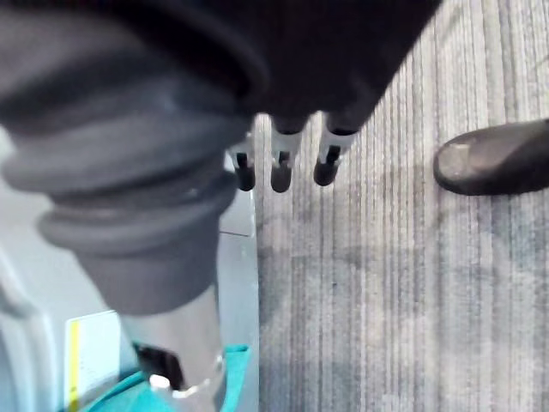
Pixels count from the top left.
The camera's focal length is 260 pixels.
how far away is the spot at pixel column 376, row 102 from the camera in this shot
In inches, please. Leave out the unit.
3.4
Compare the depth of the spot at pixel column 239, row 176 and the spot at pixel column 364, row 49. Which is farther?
spot at pixel column 239, row 176
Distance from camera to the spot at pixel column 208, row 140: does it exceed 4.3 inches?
no
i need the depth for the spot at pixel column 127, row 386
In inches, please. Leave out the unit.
6.0
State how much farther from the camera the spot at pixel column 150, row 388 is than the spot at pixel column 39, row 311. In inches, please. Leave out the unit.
1.4
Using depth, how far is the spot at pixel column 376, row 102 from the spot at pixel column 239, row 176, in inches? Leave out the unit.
3.2
